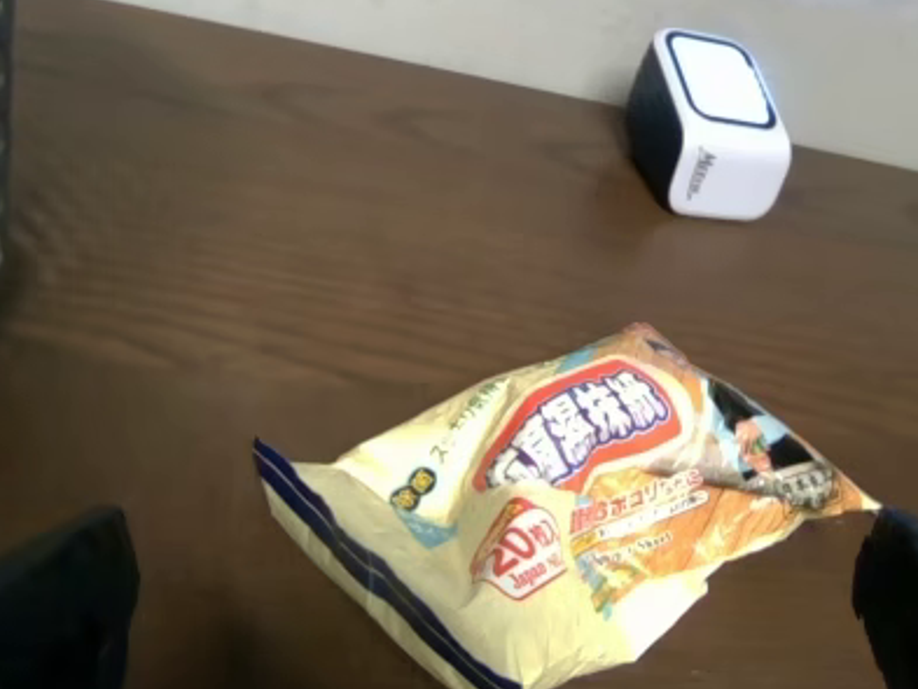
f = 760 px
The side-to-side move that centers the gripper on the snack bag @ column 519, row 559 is 9 mm to the right.
